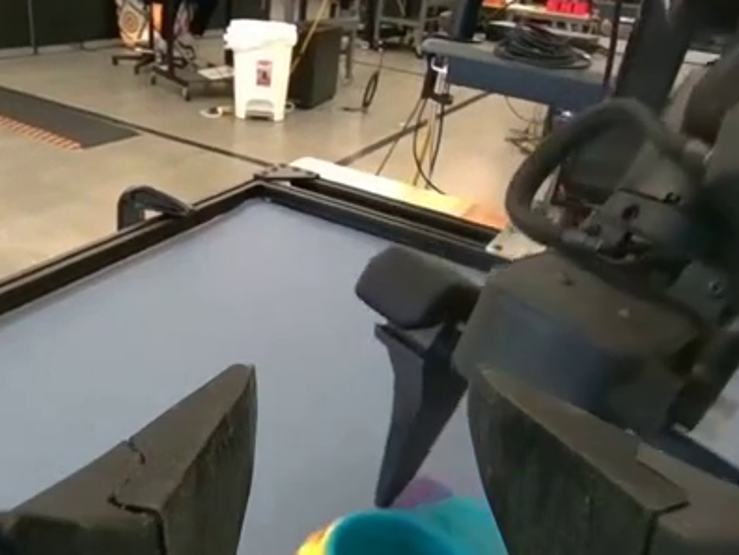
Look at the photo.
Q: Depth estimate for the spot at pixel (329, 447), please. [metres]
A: 0.381 m.
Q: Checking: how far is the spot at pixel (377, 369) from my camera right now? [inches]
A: 18.2 in.
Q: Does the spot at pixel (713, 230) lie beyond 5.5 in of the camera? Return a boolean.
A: True
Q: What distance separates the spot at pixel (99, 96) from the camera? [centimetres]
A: 434.0 cm.
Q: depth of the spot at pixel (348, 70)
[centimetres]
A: 544.9 cm.
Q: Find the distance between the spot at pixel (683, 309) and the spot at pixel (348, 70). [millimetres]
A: 5583 mm.
